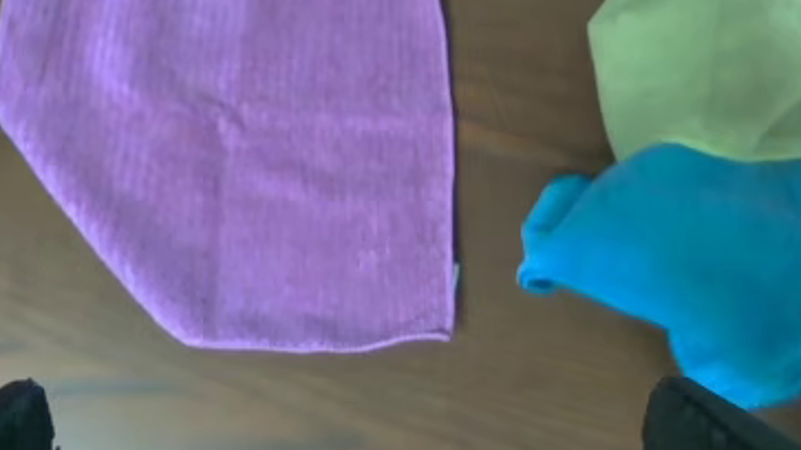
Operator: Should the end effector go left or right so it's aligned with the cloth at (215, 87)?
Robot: Left.
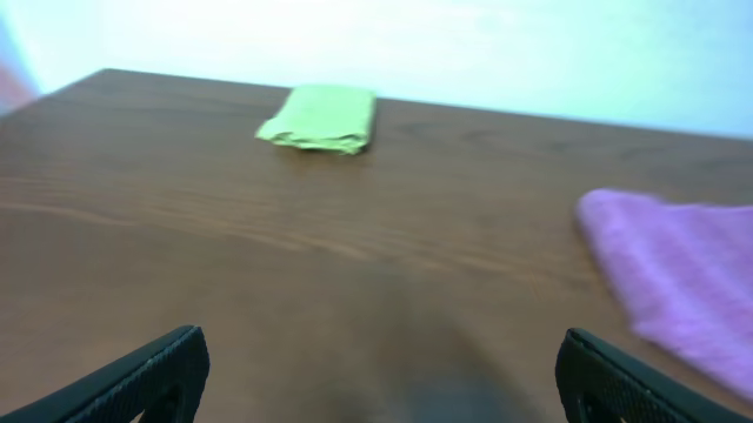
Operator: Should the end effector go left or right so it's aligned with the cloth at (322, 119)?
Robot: Left.
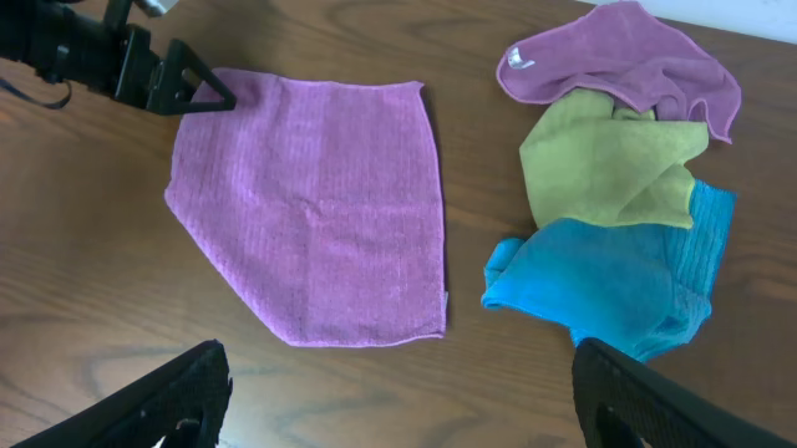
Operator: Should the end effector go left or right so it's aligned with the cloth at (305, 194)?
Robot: Left.
